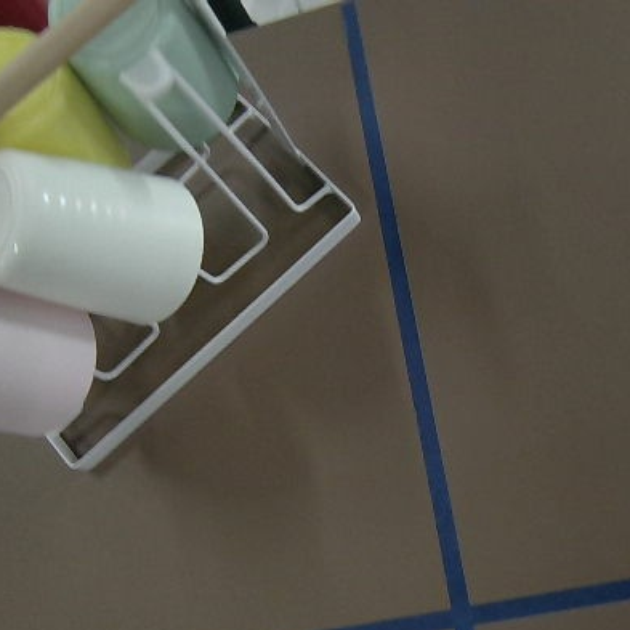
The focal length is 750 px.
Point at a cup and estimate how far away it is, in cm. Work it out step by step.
Pixel: (106, 241)
Edges: (66, 303), (92, 165)
Size in the image = √((92 - 66)² + (303 - 165)²) = 140 px
Physical size ≈ 6.2 cm
Distance from the camera = focal length · physical size / size in the image = 750 · 6.2 / 140 = 33.2 cm
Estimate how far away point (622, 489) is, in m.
0.383
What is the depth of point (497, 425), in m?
0.403
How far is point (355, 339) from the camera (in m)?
0.429
